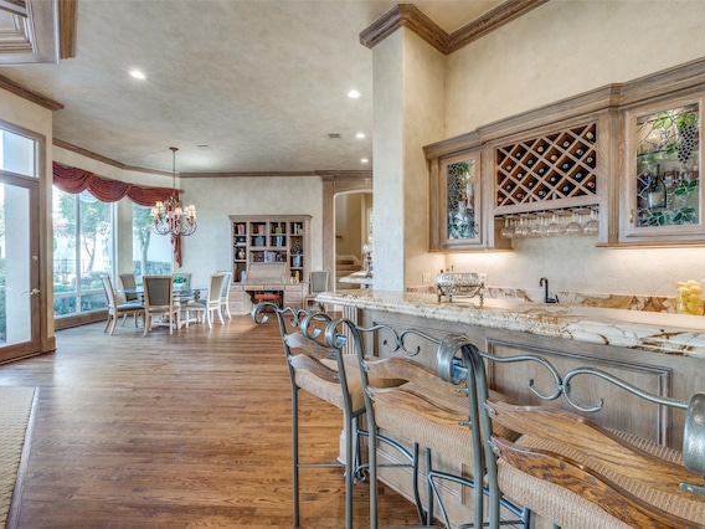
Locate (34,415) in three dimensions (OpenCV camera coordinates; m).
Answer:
(-2.54, 1.21, 3.16)

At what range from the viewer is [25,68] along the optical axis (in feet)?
14.2

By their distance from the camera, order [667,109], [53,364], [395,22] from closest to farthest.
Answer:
[667,109] → [395,22] → [53,364]

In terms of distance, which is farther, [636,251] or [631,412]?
[636,251]

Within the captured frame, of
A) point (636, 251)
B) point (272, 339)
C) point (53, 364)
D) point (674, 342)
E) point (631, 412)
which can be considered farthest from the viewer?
point (272, 339)

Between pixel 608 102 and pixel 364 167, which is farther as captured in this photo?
pixel 364 167

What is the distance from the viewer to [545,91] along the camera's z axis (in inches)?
115

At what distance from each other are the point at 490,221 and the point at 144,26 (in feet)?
11.5

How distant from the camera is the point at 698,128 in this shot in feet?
6.61

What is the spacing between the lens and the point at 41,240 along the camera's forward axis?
5.06m

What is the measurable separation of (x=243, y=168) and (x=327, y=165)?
1.89 meters

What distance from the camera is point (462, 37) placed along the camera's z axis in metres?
3.39

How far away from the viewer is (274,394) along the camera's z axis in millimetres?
3585

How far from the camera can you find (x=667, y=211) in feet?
7.00

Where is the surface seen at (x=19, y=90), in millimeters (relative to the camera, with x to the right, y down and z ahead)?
(-3999, -2099, 4755)

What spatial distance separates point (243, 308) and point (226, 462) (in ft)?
20.9

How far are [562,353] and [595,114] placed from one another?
6.04 ft

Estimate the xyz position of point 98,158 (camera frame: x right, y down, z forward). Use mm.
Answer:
(-4906, -2059, 7590)

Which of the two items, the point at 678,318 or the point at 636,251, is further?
the point at 636,251

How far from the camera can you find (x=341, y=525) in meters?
1.79

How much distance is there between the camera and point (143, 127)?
19.8 ft

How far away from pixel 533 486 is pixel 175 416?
119 inches

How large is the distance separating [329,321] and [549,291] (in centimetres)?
248
